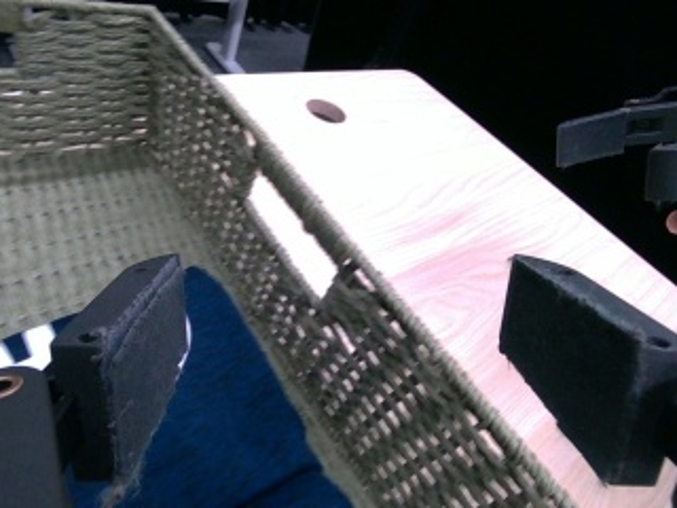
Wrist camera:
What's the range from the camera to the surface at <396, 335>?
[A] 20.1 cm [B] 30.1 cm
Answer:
[A]
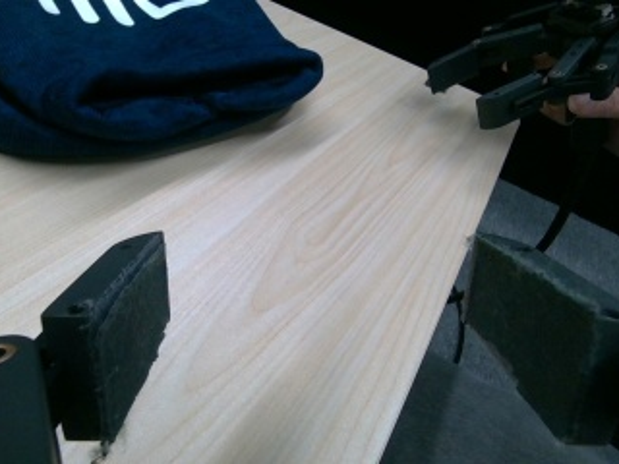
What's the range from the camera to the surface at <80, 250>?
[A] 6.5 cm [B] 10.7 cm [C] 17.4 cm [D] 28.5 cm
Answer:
[C]
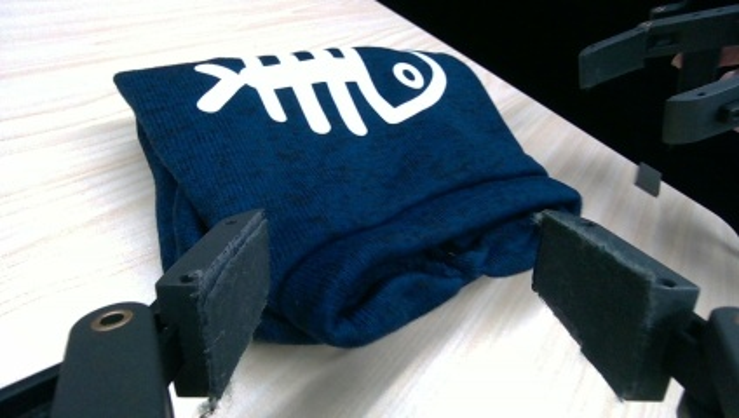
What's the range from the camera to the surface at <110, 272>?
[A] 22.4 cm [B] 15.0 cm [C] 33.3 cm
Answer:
[B]
